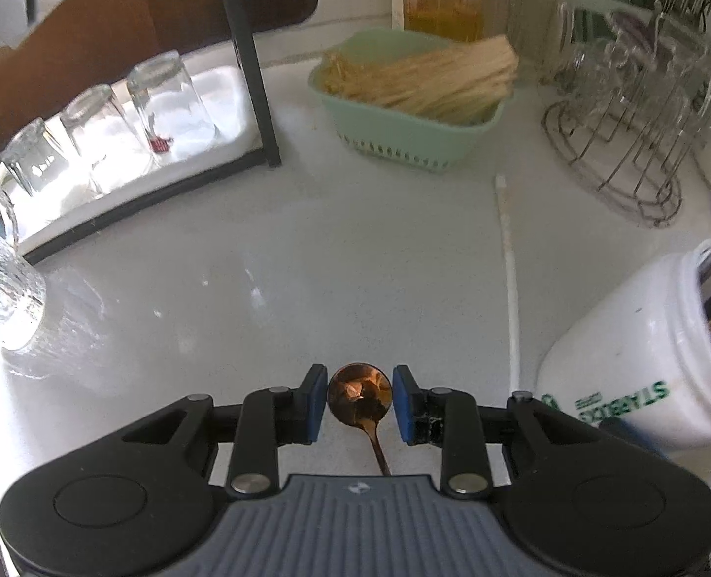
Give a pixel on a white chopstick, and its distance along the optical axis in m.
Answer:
(508, 274), 0.232 m

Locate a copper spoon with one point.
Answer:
(359, 397)

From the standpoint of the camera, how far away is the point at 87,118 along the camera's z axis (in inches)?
8.36

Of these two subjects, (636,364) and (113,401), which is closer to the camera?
(636,364)

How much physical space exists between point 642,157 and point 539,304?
248 millimetres

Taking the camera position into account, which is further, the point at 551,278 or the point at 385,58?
the point at 385,58

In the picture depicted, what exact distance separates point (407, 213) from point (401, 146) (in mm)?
48

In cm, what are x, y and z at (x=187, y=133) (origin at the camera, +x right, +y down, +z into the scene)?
(-14.1, -13.0, 26.8)

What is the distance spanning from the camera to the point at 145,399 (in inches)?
7.77

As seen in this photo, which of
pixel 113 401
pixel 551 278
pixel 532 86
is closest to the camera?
pixel 113 401

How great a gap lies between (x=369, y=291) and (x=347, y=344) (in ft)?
0.121

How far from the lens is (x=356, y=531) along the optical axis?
49 mm

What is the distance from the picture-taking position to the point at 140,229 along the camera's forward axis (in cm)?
25.6

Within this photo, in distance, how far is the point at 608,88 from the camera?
22.3 centimetres

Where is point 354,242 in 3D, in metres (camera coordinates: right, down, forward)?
(-0.001, -0.031, 0.244)

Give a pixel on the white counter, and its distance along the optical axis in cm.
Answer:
(262,274), 23.5 cm

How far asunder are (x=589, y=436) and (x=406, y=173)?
23.8 centimetres

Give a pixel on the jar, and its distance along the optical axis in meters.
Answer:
[642,353], 0.104 meters

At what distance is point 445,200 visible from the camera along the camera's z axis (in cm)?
26.0

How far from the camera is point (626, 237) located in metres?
0.246

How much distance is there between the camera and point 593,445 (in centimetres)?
6.3
